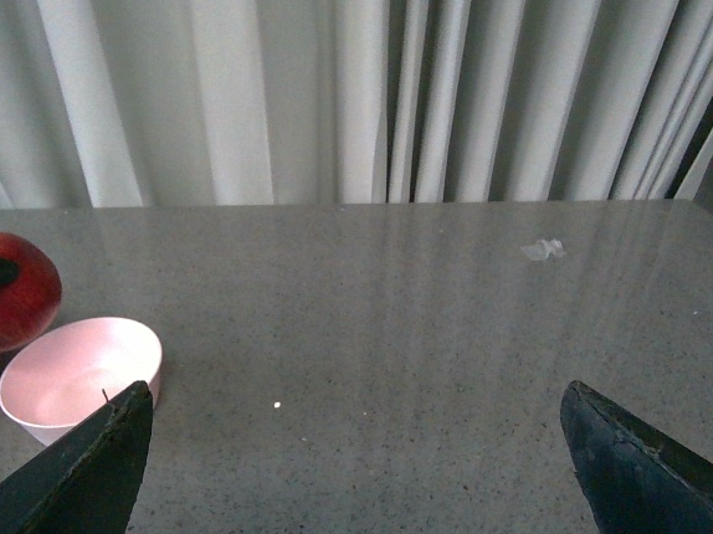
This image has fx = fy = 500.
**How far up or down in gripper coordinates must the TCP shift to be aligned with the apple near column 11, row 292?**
0.061m down

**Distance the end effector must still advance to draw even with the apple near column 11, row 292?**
0.141m

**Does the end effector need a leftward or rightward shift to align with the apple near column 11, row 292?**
left

